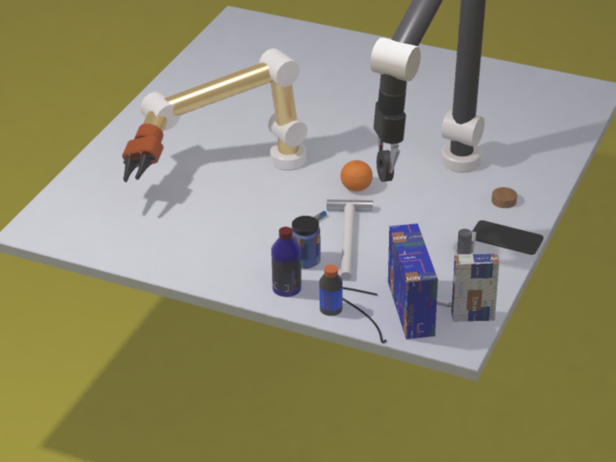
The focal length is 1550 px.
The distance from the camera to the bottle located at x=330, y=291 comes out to 3.34 m.
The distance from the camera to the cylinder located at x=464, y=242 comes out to 3.50 m.
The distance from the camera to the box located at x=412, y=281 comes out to 3.22 m.
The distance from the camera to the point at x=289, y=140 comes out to 3.79 m.
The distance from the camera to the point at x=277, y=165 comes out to 3.84 m.
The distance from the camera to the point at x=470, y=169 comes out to 3.83 m.
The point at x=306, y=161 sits 3.88 m from the camera.
